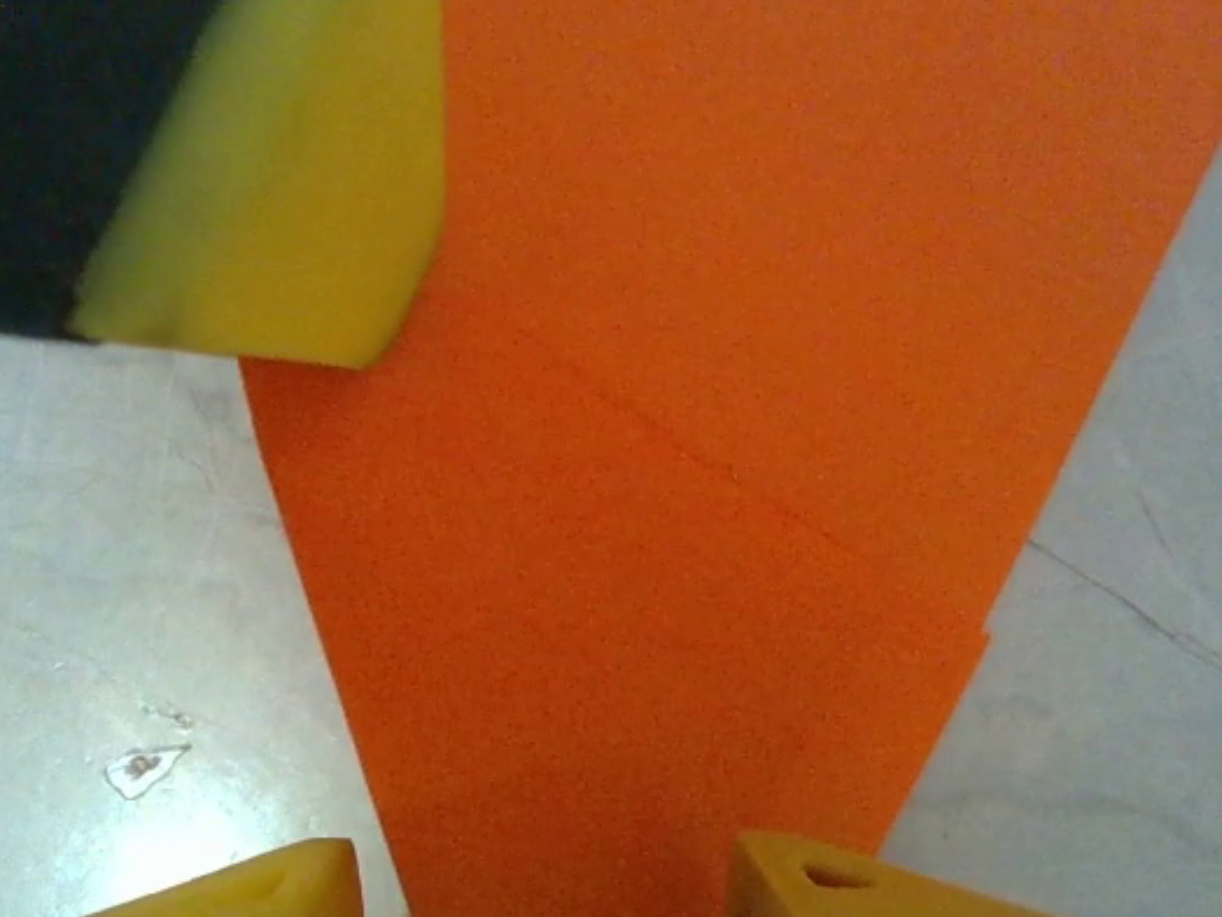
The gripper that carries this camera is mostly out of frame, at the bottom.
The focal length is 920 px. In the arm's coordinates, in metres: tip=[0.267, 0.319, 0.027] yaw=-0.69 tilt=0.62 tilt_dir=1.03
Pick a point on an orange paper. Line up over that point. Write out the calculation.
Orange paper: pixel (668, 514)
Going straight down, the gripper lands at: (553, 861)
Gap right in the image ~ 0.015 m
Gap up in the image ~ 0.041 m
Image right, in the arm's axes = (cos(yaw), sin(yaw)) = (cos(-0.69), sin(-0.69)) = (0.771, -0.637)
Image up, in the arm's axes = (-sin(yaw), cos(yaw)) = (0.637, 0.771)
Move = gap right * image right + gap up * image up = 0.015 * (0.771, -0.637) + 0.041 * (0.637, 0.771) = (0.038, 0.022) m
New position = tip + move = (0.267, 0.319) + (0.038, 0.022) = (0.305, 0.341) m
Length of the move = sqrt(0.038**2 + 0.022**2) = 0.044 m
Lined up before the move (within 0.02 m)? 0.044 >= 0.02, so no
